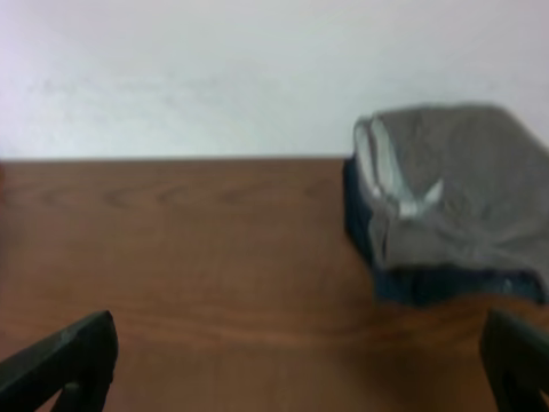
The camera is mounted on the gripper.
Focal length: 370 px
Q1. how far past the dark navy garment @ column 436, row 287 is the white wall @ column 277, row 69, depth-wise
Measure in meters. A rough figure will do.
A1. 0.14 m

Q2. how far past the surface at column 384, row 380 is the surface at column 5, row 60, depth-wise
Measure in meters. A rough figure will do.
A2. 0.21 m

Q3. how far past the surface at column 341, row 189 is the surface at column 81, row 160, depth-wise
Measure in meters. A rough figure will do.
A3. 0.12 m

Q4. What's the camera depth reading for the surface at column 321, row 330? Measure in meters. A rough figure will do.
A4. 0.43 m

